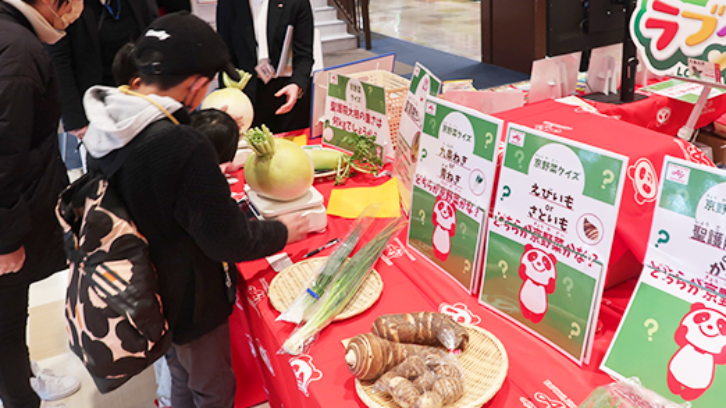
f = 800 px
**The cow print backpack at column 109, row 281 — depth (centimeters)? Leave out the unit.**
162.4

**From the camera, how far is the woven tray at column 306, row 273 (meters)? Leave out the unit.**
1.925

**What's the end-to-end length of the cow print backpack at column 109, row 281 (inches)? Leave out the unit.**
17.2

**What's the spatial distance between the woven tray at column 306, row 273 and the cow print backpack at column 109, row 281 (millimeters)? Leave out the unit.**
471

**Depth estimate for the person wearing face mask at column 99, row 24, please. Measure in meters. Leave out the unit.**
2.901

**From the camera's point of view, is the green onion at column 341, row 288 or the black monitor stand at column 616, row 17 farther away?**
black monitor stand

